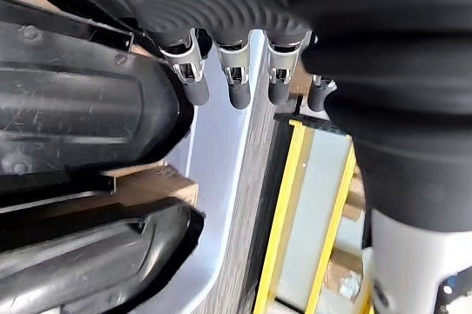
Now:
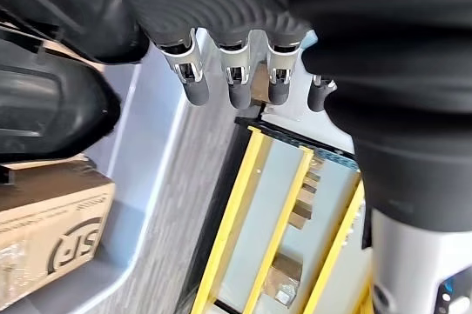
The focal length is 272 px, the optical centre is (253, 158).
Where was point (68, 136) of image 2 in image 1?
[151, 141]
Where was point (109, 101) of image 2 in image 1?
[180, 102]
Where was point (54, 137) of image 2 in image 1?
[140, 142]
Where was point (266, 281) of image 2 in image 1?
[327, 276]
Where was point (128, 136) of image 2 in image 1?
[201, 134]
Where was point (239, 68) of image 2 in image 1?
on the gripper
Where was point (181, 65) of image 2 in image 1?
on the gripper
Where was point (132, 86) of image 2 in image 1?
hidden
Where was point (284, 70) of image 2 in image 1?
on the gripper
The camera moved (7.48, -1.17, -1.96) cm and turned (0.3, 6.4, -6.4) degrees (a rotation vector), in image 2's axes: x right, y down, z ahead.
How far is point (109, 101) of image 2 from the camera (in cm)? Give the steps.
In image 1: (180, 102)
Lens distortion: small
Without the rotation = (180, 102) rotated by (-0.3, -6.4, 6.4) degrees = (153, 92)
Parallax in x = 153 - 109 = 44 px
Pixels from centre = 153 - 253 = -100 px
Depth = (focal length * move right - pixels from centre * move ahead) / parallax = (272 * 7.48 - (-100) * (-1.96)) / 44 = (2034.56 - 196) / 44 = 1838.56 / 44 = 41.8 cm
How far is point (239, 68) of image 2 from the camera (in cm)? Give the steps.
In image 1: it moves with the camera, so can't triangulate
Depth by eye: about 15.8 cm
